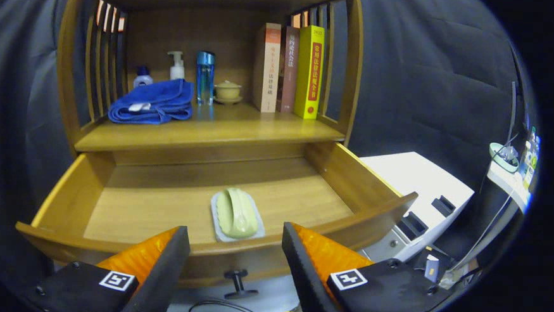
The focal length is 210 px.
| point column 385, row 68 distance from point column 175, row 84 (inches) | 46 |
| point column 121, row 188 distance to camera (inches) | 13 |
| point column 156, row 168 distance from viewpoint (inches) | 17 |
